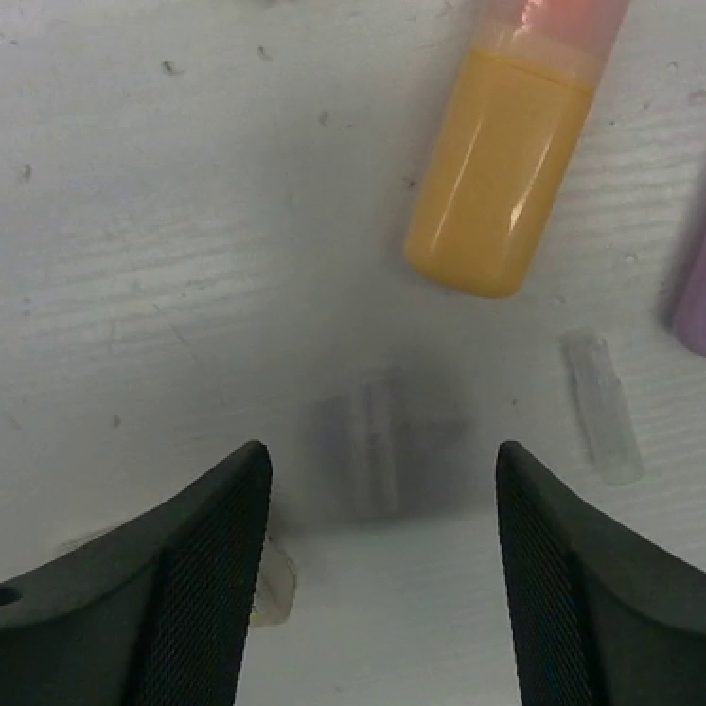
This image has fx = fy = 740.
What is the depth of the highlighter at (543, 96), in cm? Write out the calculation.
Actual span ≈ 2.3 cm
Edge pixels: (462, 66), (588, 113)
Apparent span = √((588 − 462)² + (113 − 66)²) = 134 px
Depth = focal length × actual span / apparent span = 740 × 2.3 / 134 = 12.7 cm
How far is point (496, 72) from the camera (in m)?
0.12
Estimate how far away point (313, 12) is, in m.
0.13
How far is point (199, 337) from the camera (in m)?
0.16
